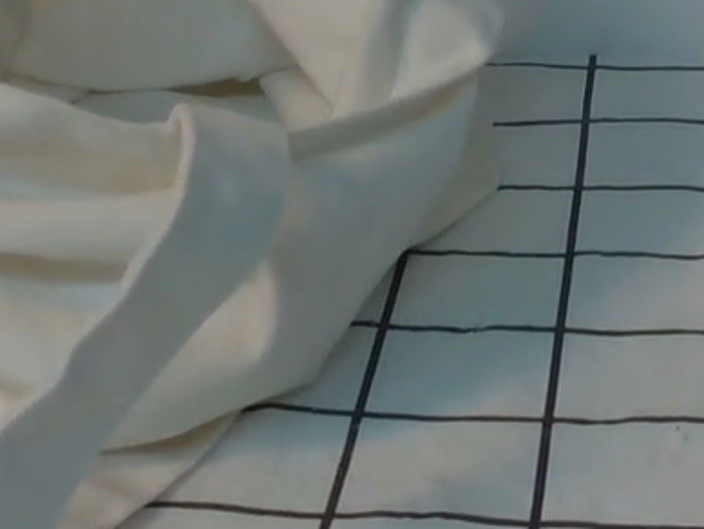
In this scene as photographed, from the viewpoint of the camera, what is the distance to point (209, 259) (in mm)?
350

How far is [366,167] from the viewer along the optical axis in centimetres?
41.1

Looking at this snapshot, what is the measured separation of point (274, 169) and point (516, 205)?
0.155 meters

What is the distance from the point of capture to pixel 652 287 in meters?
0.462

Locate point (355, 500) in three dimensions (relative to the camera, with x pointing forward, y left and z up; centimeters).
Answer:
(39.4, -0.1, -5.7)

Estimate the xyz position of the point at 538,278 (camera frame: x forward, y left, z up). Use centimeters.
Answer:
(47.2, -5.4, -0.4)

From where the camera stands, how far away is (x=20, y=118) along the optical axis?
1.271 feet

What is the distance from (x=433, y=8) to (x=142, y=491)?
0.147 m

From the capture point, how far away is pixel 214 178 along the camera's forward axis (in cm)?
35.2

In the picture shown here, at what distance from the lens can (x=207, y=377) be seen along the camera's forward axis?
39.1cm

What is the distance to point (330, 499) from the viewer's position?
15.57 inches

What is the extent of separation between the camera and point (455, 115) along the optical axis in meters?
0.433

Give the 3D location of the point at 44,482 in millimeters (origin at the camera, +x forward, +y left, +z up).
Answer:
(328, 60, -43)

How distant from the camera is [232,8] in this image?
559 millimetres
